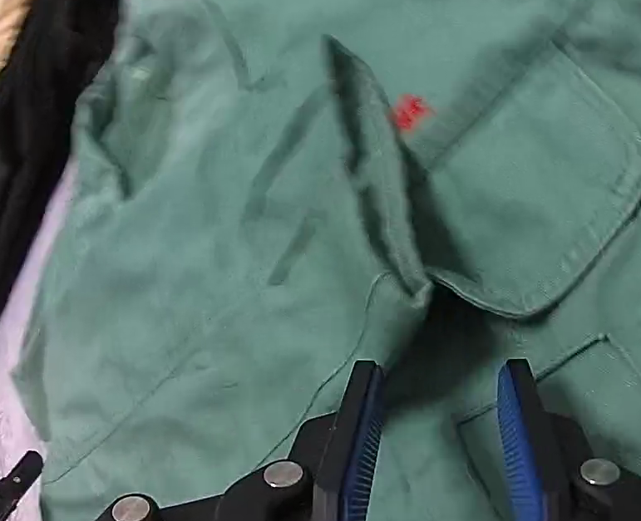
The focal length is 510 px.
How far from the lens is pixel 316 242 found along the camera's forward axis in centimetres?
15.9

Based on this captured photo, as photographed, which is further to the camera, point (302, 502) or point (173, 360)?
point (173, 360)

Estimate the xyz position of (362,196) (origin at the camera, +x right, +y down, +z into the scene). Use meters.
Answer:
(0.012, -0.019, 0.149)

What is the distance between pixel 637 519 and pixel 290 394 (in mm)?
119

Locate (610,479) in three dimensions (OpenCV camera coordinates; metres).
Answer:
(0.044, 0.035, 0.065)

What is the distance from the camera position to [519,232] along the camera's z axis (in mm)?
122

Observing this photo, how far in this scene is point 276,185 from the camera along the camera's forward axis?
0.575 feet

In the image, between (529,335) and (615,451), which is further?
(529,335)

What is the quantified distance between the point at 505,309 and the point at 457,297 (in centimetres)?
1.5

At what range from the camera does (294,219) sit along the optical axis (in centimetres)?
16.8

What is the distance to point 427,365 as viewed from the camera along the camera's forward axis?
0.445 ft

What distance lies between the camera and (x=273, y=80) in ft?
0.619

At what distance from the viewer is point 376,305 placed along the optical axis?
0.136 metres

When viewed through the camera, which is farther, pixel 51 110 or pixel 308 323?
pixel 51 110

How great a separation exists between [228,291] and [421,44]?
0.361ft

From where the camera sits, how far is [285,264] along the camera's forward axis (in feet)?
0.555

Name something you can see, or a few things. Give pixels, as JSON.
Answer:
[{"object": "green shirt", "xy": [617, 198]}]

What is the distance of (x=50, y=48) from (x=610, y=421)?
0.480 metres
